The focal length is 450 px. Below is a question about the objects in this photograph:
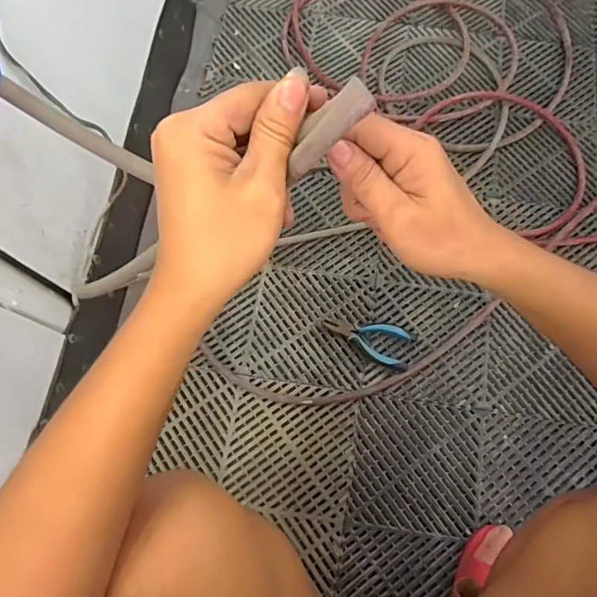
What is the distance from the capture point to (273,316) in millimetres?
795

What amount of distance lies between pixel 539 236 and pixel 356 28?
23.98 inches

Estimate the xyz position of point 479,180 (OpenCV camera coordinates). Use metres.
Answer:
(0.352, -0.226, 0.861)

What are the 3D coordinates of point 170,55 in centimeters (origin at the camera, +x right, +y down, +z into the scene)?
(-24.4, -47.2, 94.0)

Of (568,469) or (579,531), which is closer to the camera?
(579,531)

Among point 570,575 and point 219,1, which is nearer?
point 570,575

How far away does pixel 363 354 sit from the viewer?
0.76m

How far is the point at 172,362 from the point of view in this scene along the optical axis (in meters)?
0.25

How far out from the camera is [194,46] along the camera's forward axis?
1.04 metres

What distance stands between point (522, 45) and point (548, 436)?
2.720 feet

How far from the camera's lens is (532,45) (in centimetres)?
97.6

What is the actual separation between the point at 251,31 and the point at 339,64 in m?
0.21

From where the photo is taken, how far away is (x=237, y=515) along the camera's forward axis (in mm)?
311

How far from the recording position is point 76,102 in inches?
25.92

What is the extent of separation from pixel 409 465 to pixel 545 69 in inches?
34.33

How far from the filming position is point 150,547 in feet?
0.91

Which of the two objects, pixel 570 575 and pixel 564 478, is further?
pixel 564 478

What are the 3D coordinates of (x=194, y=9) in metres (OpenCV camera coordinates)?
(-0.221, -0.631, 1.057)

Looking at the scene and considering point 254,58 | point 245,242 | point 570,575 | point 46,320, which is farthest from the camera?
point 254,58

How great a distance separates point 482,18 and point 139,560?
116.0 centimetres

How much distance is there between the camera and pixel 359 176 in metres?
0.28

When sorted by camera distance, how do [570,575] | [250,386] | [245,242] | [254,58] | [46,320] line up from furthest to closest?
[254,58] > [250,386] > [46,320] > [570,575] > [245,242]

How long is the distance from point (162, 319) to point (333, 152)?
0.465 ft
